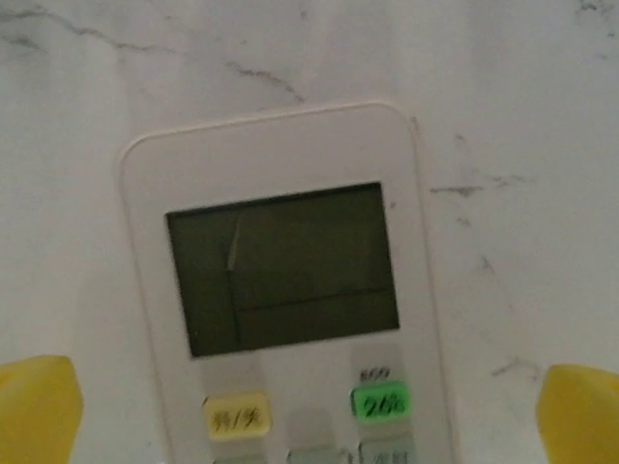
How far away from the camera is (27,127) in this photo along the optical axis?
0.104 meters

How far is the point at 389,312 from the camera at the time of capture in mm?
107

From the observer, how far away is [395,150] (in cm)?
10.5

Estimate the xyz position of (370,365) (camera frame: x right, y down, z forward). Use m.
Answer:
(0.013, 0.028, 0.109)

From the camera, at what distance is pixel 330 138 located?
0.105m

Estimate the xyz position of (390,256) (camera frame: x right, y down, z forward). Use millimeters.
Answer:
(16, 5, 106)

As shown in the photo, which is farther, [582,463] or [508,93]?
[508,93]

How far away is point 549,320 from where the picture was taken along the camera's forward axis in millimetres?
109

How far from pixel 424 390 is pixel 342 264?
3.2cm

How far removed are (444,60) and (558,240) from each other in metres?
0.044

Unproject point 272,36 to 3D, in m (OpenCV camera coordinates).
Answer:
(-0.007, -0.039, 0.103)

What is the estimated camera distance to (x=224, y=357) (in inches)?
4.28

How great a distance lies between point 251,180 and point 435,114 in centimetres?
4.0

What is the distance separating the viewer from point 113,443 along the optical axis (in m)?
0.110

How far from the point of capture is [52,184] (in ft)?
0.345

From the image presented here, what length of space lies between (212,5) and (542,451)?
0.116 m

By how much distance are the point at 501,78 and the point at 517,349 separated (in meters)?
0.056

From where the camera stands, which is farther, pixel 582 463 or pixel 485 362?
pixel 485 362

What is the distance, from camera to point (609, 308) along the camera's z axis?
109 mm

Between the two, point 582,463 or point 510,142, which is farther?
point 510,142

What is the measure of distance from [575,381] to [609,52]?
66 millimetres
